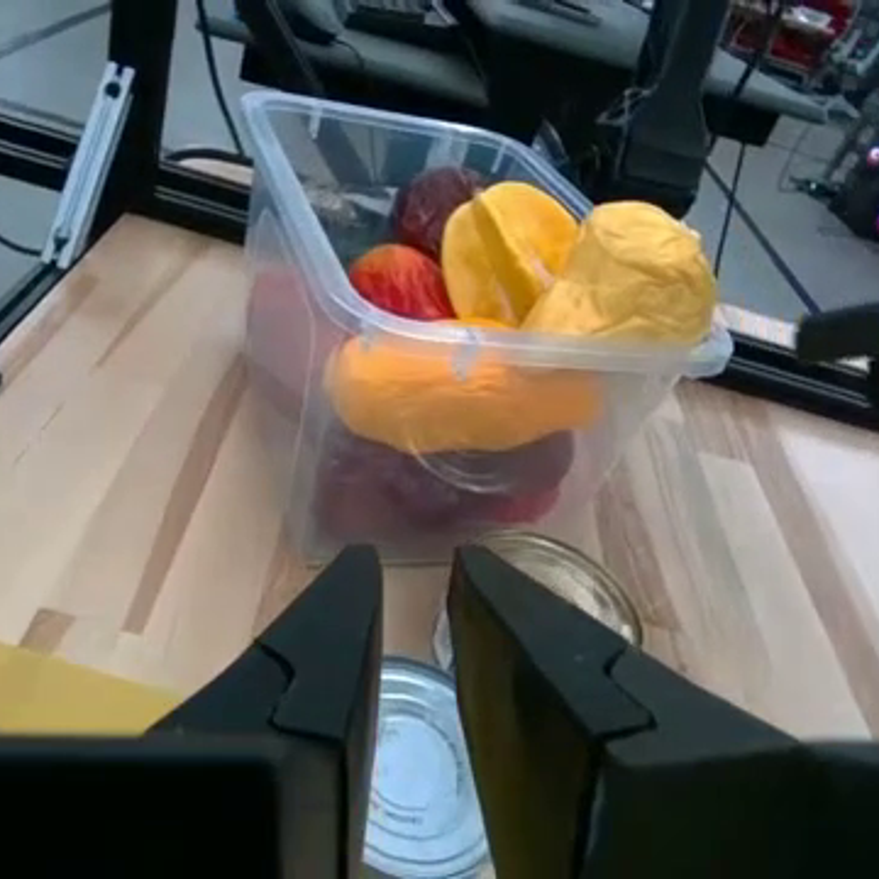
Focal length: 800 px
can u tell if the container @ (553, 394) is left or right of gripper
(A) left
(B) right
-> (B) right
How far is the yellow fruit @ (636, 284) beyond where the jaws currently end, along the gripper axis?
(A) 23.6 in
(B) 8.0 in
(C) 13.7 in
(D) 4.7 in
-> (B) 8.0 in
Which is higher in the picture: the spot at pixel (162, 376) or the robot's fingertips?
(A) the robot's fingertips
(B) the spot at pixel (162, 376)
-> (B) the spot at pixel (162, 376)
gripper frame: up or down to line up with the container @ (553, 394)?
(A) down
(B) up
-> (A) down
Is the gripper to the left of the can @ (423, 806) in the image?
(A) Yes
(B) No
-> (A) Yes
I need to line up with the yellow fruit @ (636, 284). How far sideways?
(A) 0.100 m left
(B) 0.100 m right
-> (B) 0.100 m right
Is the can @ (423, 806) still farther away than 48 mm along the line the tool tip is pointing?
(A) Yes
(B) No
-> (A) Yes
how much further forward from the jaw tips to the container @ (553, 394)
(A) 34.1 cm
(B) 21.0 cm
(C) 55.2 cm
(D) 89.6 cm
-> (B) 21.0 cm
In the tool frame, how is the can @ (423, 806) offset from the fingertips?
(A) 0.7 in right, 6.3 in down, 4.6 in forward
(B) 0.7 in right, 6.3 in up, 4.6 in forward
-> (A) 0.7 in right, 6.3 in down, 4.6 in forward
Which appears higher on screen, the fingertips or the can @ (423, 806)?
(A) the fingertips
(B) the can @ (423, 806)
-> (A) the fingertips
